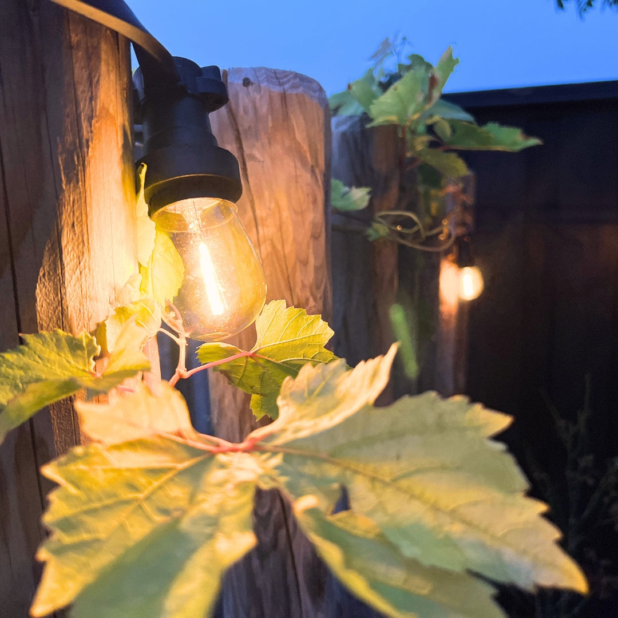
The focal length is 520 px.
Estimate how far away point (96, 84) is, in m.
0.208
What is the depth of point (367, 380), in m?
0.150
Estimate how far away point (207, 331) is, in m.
0.258
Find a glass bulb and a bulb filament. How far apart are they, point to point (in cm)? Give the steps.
Glass bulb: pixel (214, 268), depth: about 25.4 cm
Bulb filament: pixel (210, 282), depth: about 25.3 cm
Offset across the image: about 0.7 cm
Depth offset = 25.4 - 25.3 = 0.1 cm
Distance = sqrt(offset across the image^2 + depth offset^2) = sqrt(0.7^2 + 0.1^2) = 0.7 cm
